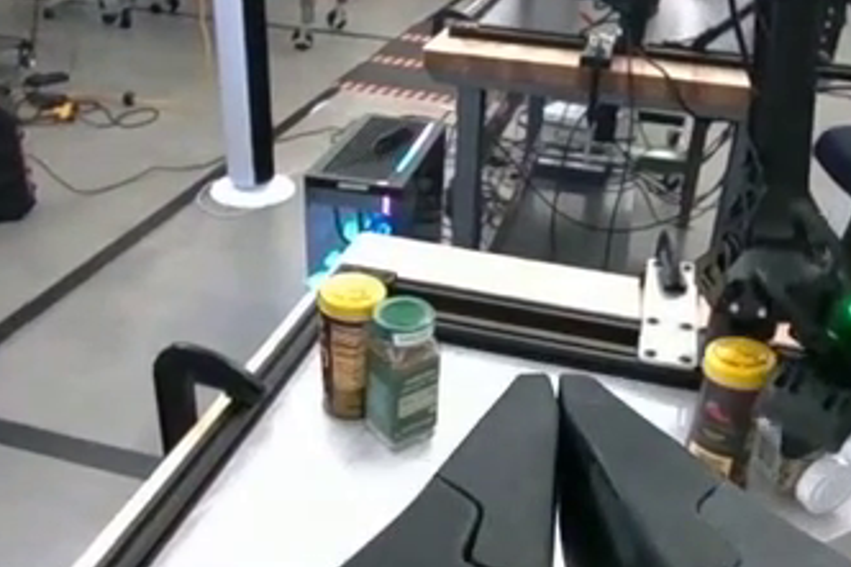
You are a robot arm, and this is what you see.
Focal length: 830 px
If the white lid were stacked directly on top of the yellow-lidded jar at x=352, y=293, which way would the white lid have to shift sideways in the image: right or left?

left

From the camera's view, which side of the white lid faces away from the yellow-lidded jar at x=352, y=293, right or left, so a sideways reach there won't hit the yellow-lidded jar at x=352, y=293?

right

